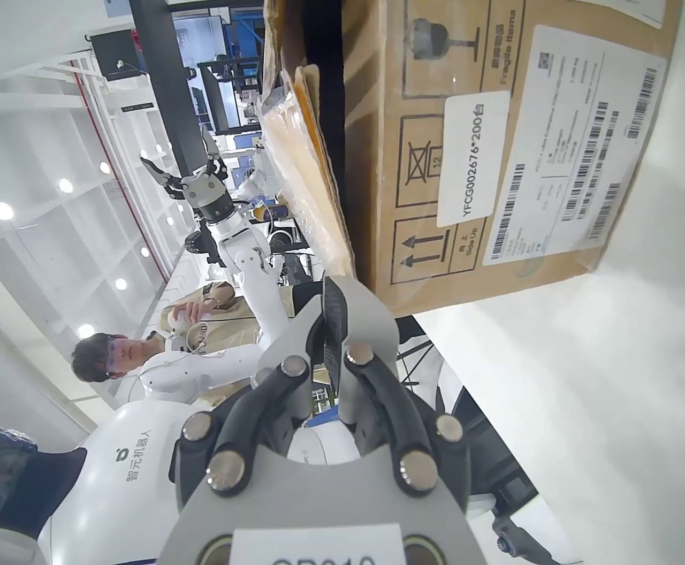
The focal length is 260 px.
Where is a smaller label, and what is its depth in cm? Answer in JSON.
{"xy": [474, 128], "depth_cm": 9.7}
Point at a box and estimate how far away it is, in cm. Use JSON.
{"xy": [498, 126], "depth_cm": 9.8}
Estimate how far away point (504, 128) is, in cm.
9.8
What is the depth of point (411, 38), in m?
0.08
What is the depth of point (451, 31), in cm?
7.8
